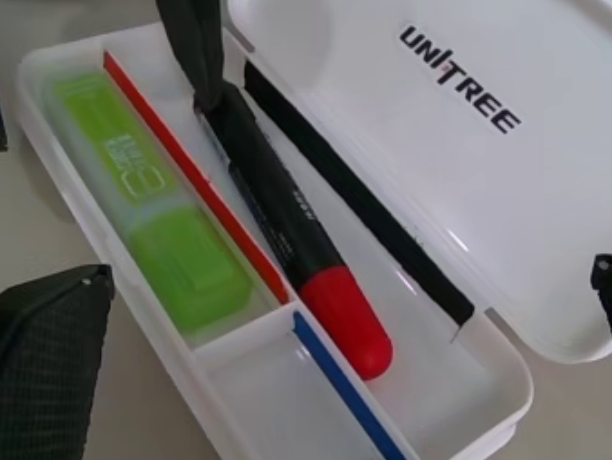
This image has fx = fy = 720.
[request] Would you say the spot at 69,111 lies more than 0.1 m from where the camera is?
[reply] Yes
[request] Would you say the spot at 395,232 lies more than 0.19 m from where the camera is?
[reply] Yes
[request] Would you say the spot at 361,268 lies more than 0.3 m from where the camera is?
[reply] No
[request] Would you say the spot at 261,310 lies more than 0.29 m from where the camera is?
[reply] No
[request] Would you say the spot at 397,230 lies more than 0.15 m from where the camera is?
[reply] Yes
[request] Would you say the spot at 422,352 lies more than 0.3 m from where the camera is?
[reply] No
